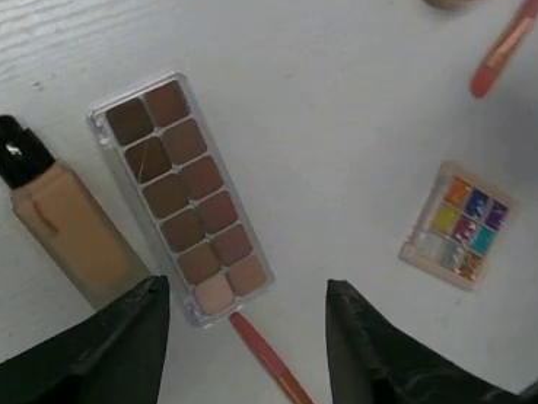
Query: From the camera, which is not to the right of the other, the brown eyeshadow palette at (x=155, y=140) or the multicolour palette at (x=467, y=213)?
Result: the brown eyeshadow palette
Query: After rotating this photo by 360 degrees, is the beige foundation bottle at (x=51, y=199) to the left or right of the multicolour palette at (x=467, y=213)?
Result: left
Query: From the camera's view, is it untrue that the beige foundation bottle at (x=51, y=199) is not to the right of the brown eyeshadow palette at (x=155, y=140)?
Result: no
